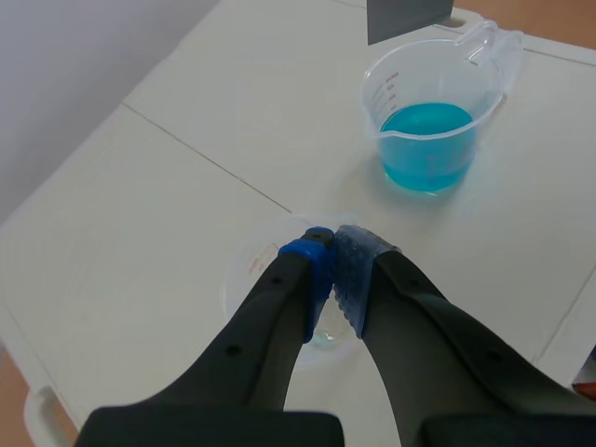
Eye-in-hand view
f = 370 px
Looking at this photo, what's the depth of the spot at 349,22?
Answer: 16.7 inches
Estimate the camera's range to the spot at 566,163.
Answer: 11.2 inches
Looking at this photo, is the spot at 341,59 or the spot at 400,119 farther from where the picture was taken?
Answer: The spot at 341,59
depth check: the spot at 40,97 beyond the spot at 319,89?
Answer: Yes
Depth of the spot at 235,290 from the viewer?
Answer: 12.5 inches
